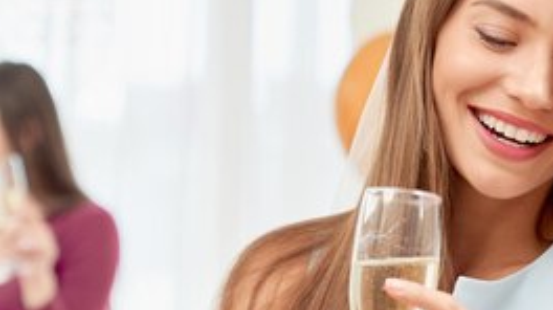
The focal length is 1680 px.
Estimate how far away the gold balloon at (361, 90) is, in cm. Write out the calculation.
Opposite edges: (389, 30), (343, 149)
True size ≈ 31.5 cm
Size in the image = sqrt((389 - 343)^2 + (149 - 30)^2) = 128 px
Depth = focal length * true size / size in the image = 1680 * 31.5 / 128 = 413.4 cm
